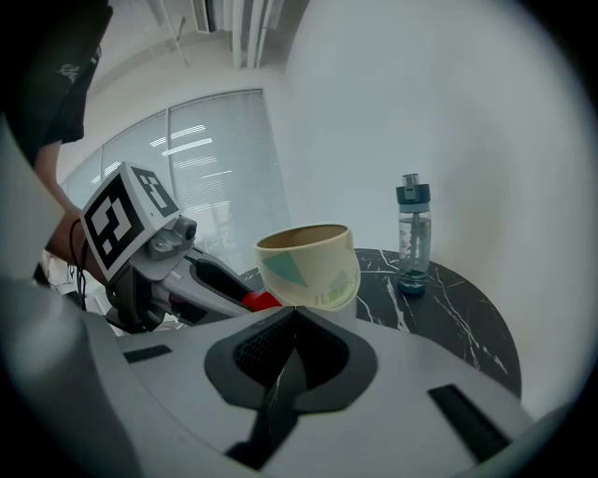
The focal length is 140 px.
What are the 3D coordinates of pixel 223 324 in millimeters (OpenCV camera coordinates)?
(-42, 49, 66)

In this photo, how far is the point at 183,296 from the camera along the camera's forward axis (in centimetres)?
8.8

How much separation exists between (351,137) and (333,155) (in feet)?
0.701

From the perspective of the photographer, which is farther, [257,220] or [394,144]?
[257,220]

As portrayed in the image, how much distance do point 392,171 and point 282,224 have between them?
1.102 metres

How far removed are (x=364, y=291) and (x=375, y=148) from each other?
0.629 m

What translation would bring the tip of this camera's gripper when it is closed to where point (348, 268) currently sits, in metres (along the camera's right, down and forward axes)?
(0.080, -0.007, 0.092)

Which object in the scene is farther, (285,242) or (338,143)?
(338,143)

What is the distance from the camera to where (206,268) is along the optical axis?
14.7 centimetres

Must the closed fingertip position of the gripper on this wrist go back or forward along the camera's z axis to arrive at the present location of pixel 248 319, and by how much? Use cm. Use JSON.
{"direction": "back", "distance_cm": 3.0}

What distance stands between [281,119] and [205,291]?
1.677m

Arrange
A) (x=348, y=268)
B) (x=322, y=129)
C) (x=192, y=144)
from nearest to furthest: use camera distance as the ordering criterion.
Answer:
(x=348, y=268) → (x=322, y=129) → (x=192, y=144)

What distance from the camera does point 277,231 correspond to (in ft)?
4.718

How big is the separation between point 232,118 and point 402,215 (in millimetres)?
1714

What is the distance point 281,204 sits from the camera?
140.1 cm

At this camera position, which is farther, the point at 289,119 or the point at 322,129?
the point at 289,119

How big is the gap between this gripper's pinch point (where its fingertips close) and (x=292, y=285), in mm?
76

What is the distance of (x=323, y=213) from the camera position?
1204mm

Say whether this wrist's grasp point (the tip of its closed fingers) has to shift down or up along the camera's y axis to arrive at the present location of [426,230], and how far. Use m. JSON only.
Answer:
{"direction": "up", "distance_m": 0.067}

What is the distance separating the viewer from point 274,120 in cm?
118.8

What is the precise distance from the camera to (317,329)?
7.8cm

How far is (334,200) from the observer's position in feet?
3.325

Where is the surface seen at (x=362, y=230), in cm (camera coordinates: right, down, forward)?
(38.1, -4.3, 80.6)

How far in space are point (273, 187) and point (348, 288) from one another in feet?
4.350

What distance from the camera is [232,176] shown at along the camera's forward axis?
1.241m

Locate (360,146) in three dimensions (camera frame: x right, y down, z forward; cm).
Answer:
(32.1, -47.8, 62.8)

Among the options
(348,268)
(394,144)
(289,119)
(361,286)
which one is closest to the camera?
(348,268)
